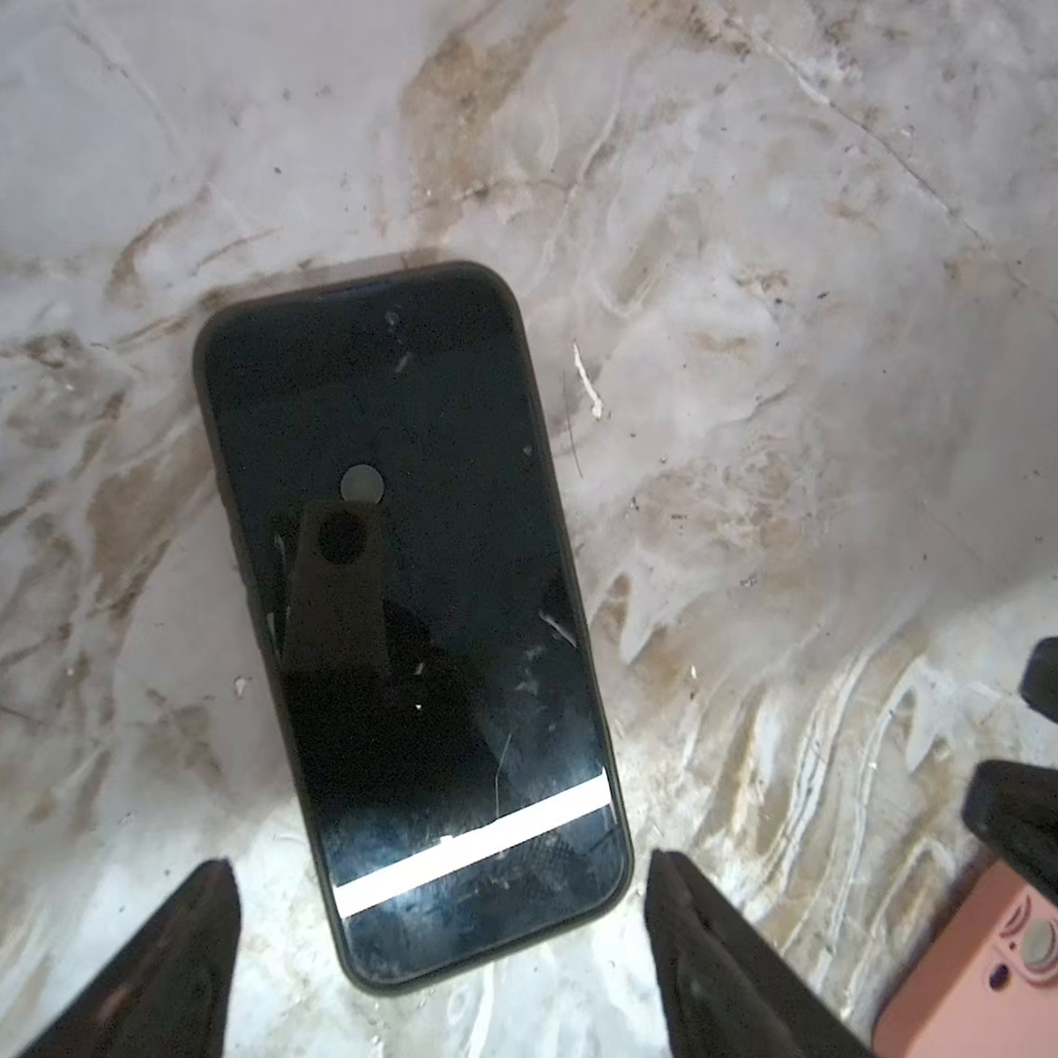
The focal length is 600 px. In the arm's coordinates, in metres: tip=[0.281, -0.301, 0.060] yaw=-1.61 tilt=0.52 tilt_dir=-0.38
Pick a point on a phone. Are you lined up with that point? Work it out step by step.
Phone: pixel (408, 595)
Going straight down, the gripper lands at: (402, 793)
Offset right in the picture ~ 0.001 m
Offset up in the picture ~ 0.043 m
Picture right, in the arm's axes = (cos(yaw), sin(yaw)) = (cos(-1.61), sin(-1.61)) = (-0.039, -0.999)
Picture up, in the arm's axes = (-sin(yaw), cos(yaw)) = (0.999, -0.039)
Move = offset right * picture right + offset up * picture up = 0.001 * (-0.039, -0.999) + 0.043 * (0.999, -0.039) = (0.043, -0.003) m
Target = tip + move = (0.281, -0.301) + (0.043, -0.003) = (0.324, -0.304) m
Length of the move = sqrt(0.043**2 + (-0.003)**2) = 0.043 m
Lined up (within 0.02 m)? 0.043 >= 0.02, so no
